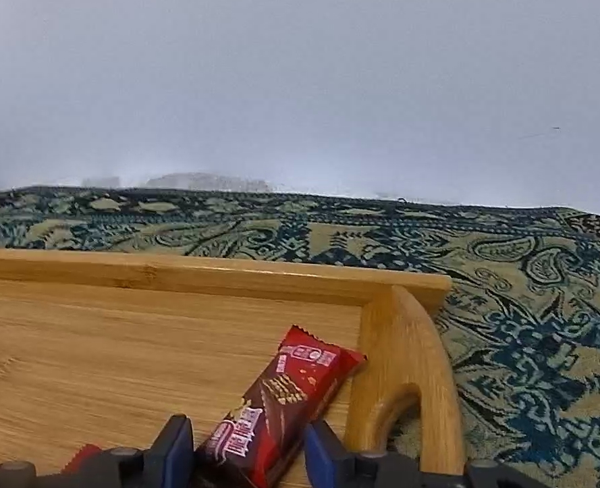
Q: Could you estimate how far pixel 48,18 is from the camera?
A: 439 mm
Q: What depth does the camera see pixel 503,187 at?
A: 455 mm
Q: From this vantage point, how far off is pixel 445,257?
A: 319 mm
